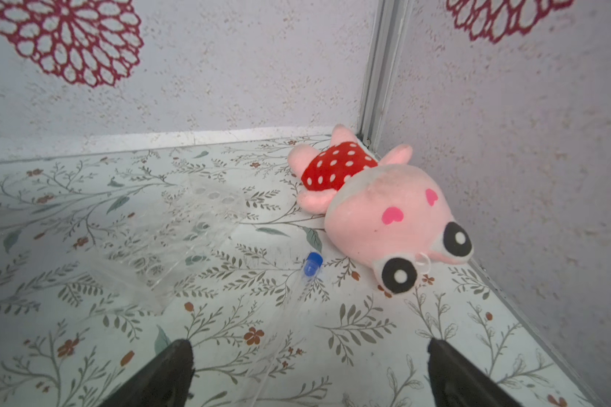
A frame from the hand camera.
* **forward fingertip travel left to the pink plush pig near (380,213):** 11.8 centimeters.
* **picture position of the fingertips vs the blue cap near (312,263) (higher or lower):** Lower.
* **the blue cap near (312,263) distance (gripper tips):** 14.3 centimeters.
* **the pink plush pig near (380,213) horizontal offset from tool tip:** Right: 5.9 centimeters.
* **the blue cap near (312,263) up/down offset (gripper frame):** Down: 5.9 centimeters.
